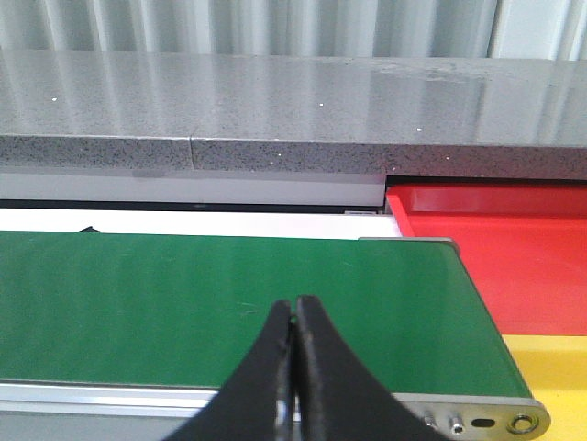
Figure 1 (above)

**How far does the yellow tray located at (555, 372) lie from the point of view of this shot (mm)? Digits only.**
313

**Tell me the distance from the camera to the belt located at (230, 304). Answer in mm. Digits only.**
290

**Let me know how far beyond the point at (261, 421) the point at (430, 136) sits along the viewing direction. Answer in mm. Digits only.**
453

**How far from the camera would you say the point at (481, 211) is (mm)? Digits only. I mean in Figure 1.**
537

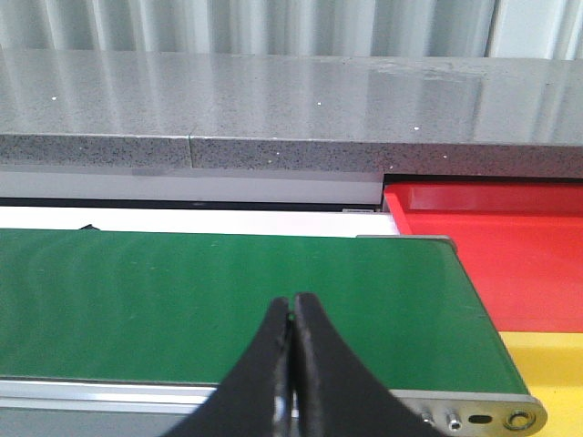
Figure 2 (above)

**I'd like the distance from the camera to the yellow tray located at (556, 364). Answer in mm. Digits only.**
313

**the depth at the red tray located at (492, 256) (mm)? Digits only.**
463

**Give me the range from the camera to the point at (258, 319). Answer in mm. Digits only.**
276

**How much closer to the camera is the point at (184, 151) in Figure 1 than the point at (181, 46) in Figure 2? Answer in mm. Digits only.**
451

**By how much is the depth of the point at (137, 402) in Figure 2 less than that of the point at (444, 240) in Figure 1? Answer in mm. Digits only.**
125

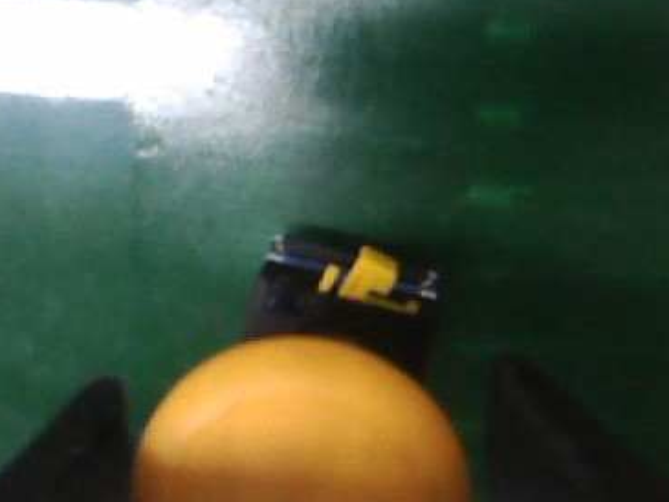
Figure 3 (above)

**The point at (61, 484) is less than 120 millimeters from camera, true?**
Yes.

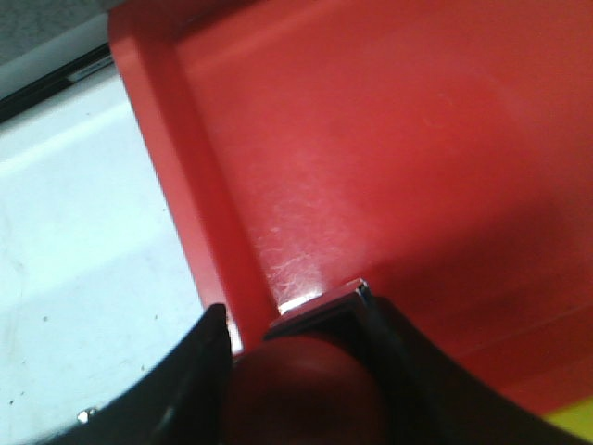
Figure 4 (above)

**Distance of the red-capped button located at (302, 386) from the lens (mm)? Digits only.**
88

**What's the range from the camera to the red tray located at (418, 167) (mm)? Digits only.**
231

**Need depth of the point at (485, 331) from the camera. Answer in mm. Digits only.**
213

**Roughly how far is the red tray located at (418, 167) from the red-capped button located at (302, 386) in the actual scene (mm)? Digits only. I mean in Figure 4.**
166

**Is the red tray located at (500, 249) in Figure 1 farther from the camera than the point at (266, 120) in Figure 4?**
Yes.

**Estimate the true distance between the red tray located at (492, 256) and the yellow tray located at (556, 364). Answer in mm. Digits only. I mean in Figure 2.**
163

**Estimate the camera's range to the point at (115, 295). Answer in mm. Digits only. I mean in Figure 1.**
297

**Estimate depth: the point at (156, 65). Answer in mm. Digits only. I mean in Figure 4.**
240

